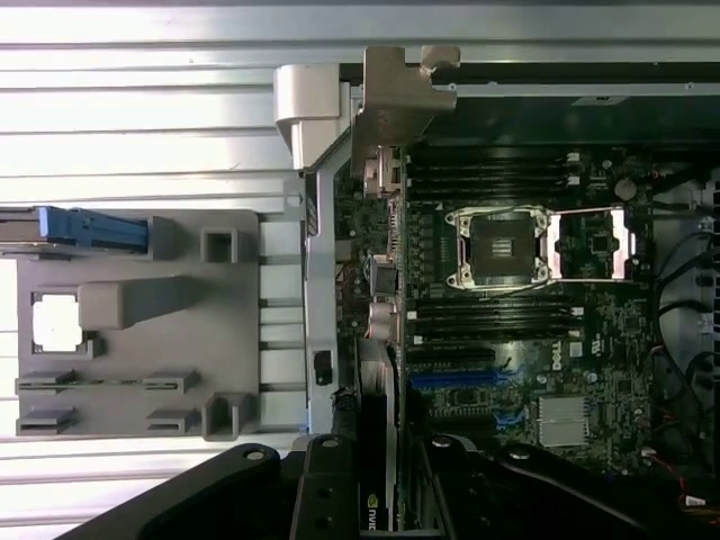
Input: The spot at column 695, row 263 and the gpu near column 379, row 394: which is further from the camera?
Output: The spot at column 695, row 263.
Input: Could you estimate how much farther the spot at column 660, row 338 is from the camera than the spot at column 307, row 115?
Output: 15.7 cm.
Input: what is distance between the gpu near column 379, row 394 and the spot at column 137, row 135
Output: 38.0 cm.
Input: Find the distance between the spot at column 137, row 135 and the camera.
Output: 40.7 cm.
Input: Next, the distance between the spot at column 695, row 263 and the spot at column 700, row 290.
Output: 2.9 cm.
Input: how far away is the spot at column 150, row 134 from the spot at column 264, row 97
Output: 11.2 cm.
